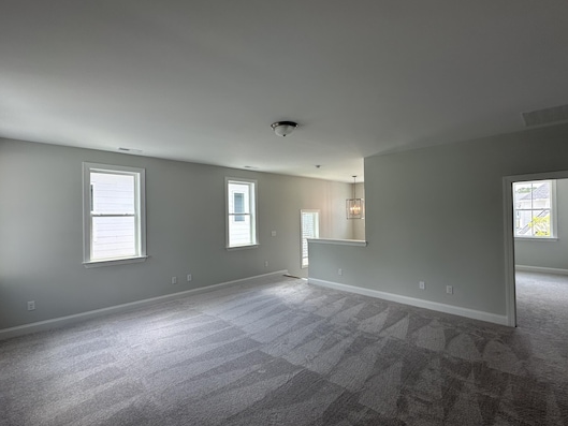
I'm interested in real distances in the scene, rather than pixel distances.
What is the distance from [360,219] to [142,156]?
23.0ft

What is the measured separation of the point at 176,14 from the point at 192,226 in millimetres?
4303

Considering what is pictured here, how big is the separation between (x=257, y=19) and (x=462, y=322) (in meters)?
4.29

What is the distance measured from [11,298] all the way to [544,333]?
21.8 feet

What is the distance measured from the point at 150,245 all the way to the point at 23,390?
2616mm

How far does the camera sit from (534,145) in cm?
369

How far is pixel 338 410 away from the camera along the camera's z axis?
2.18 m

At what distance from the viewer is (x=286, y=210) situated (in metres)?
7.32

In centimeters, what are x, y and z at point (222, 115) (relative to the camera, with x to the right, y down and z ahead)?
(-65, -102, 297)

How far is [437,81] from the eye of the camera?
232 centimetres

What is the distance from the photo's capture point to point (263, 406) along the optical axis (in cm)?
221

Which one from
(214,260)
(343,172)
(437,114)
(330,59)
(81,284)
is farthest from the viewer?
(343,172)

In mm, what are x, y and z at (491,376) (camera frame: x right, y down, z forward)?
(1853, 1468, 2650)

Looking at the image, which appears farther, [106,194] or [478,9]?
[106,194]

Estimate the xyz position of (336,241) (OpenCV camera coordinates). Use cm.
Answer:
(102, 58, 571)

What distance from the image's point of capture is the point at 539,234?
292 inches

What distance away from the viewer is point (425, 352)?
3.09m

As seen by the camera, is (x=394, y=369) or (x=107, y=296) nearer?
(x=394, y=369)

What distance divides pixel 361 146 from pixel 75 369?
4.50 m

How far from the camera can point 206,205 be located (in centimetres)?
564

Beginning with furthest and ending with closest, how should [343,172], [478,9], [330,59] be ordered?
[343,172]
[330,59]
[478,9]

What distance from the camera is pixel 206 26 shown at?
5.21 feet
